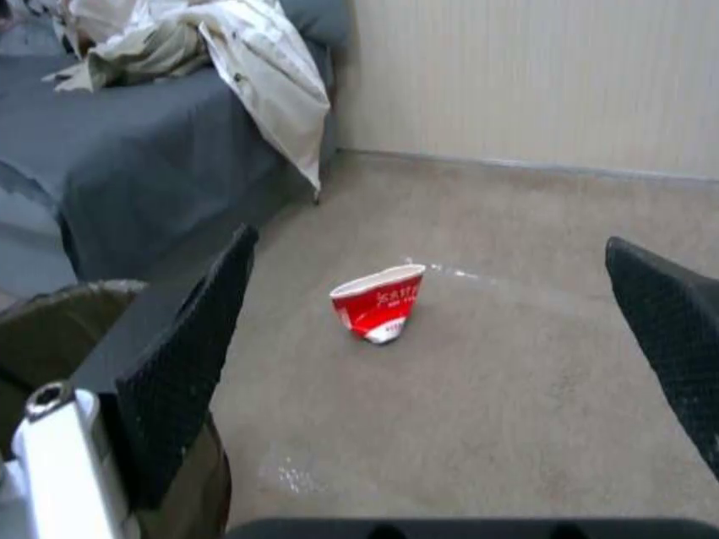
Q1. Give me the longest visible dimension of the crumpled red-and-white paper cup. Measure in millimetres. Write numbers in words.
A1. One hundred thirty-three millimetres.

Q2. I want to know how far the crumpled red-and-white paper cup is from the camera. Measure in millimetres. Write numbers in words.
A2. Six hundred eighty-five millimetres.

